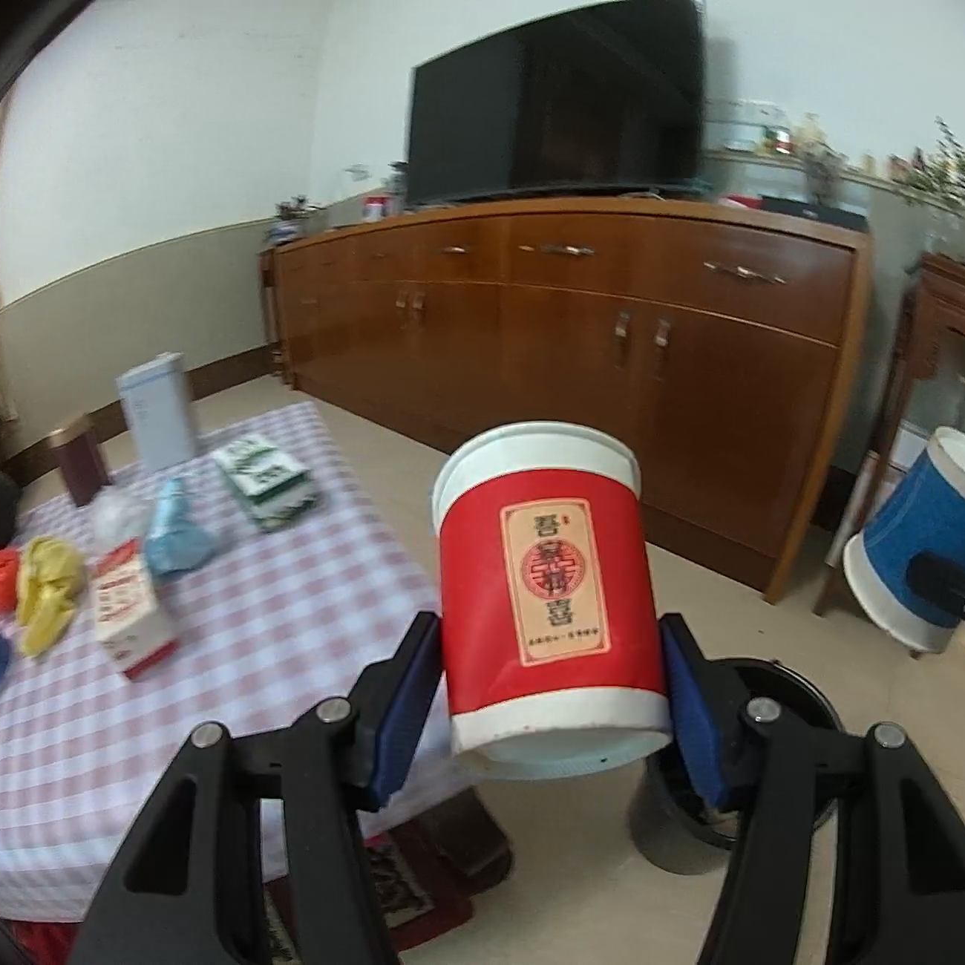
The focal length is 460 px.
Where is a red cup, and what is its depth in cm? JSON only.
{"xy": [552, 651], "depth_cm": 8.9}
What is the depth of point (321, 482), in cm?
37.5
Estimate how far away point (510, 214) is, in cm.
90.1
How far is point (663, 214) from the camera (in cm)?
70.7
